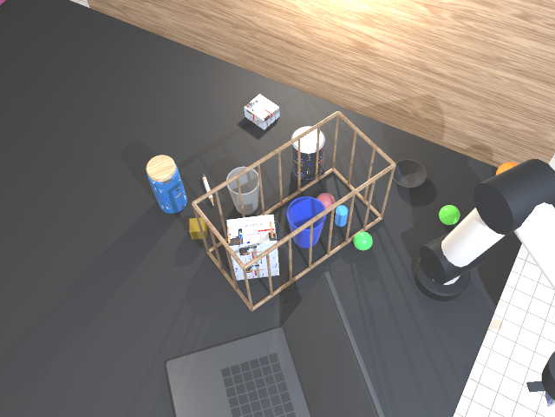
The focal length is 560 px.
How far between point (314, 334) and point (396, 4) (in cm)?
82.4

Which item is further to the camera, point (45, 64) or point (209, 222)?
point (45, 64)

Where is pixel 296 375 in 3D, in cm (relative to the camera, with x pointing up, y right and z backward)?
(-31.6, 3.5, -106.3)

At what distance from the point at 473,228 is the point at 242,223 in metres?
0.416

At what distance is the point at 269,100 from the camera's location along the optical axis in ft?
4.541

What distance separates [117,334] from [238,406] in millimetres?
290

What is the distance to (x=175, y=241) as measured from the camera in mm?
1233

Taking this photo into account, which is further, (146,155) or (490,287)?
(146,155)

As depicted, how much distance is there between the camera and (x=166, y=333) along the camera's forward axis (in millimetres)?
1125

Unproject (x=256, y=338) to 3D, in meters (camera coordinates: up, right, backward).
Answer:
(-0.255, -0.042, -1.102)

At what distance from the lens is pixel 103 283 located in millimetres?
1185

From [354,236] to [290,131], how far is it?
32.8 cm

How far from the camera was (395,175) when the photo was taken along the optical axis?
4.234 ft

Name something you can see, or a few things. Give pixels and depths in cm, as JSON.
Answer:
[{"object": "cup", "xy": [303, 215], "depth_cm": 120.7}, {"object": "cube", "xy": [195, 228], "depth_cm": 120.8}, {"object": "can", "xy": [308, 154], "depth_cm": 121.5}, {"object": "box", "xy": [252, 243], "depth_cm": 105.0}]

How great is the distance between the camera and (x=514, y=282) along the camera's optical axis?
6.368 feet

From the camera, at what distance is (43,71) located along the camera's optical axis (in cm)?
151.5

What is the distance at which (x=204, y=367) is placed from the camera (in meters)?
1.075

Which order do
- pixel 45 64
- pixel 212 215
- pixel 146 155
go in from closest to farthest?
pixel 212 215, pixel 146 155, pixel 45 64
